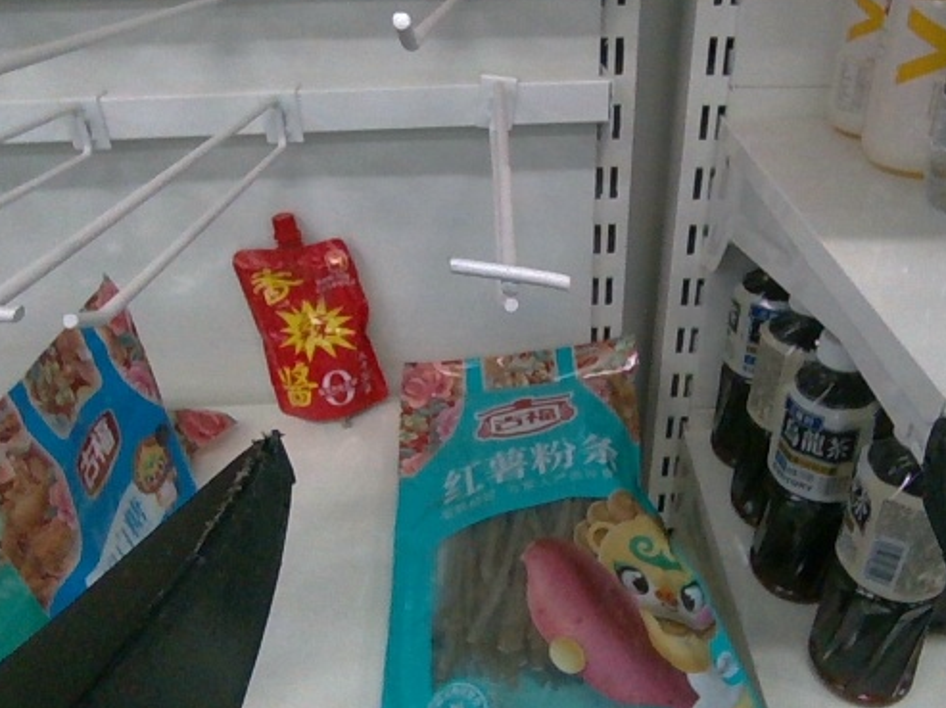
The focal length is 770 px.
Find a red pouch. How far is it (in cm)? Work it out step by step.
Location: (309, 332)
Endpoints: (259, 333), (365, 299)
Apparent span = sqrt((365 - 259)^2 + (333 - 299)^2) = 111 px
Actual span: about 8.9 cm
Depth = focal length * actual span / apparent span = 770 * 8.9 / 111 = 61.7 cm
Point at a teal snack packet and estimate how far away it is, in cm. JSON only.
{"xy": [555, 588], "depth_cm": 43.7}
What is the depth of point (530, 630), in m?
0.42
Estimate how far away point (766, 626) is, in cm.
53.3
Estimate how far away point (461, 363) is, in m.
0.66
